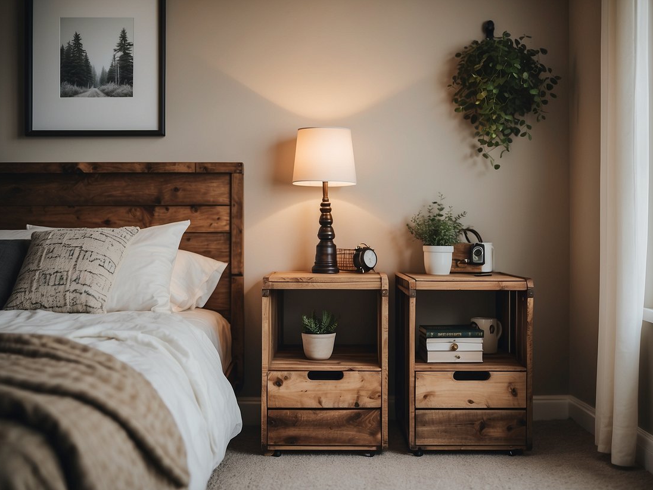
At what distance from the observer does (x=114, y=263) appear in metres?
2.07

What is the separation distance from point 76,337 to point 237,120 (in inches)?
58.9

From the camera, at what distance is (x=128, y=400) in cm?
116

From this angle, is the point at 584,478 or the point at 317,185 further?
the point at 317,185

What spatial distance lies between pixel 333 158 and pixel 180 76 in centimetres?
101

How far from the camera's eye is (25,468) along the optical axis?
87cm

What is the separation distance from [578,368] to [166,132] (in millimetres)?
2531

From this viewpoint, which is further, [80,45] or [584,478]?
[80,45]

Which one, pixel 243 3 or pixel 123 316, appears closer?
pixel 123 316

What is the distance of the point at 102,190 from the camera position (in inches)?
102

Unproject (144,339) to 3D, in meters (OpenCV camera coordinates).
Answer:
(-0.58, 0.30, 1.57)

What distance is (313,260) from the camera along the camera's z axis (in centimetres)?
263

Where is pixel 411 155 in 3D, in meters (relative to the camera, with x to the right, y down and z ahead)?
(0.46, -0.48, 2.60)

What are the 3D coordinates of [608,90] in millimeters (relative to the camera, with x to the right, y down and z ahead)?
(1189, -650, 2013)

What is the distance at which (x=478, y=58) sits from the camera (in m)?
2.50

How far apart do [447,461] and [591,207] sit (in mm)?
1415

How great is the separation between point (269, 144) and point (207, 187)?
400 mm

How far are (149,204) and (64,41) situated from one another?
3.28 feet

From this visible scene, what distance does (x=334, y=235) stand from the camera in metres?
2.48

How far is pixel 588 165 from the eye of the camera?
7.90 ft

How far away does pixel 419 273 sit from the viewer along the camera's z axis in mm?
2565
